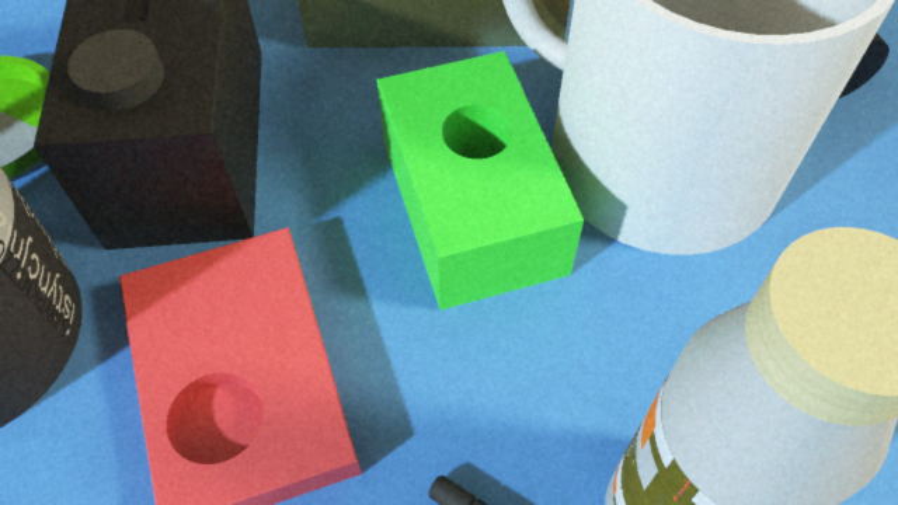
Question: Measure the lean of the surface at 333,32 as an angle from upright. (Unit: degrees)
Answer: 0

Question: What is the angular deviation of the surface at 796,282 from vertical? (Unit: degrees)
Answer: 90

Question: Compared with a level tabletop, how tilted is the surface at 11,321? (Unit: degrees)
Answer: 88

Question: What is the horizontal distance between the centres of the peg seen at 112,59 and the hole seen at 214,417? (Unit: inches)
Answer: 3.8

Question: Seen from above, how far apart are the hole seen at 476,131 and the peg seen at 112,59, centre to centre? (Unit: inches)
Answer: 4.3

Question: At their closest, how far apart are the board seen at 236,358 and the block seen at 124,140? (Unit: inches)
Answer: 0.3

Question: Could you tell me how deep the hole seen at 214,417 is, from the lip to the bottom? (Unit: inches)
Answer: 0.3

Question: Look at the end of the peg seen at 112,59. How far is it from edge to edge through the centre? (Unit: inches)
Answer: 1.0

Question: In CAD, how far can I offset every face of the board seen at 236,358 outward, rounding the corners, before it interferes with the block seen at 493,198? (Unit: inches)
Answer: 1.6

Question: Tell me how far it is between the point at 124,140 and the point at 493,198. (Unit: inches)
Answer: 4.4

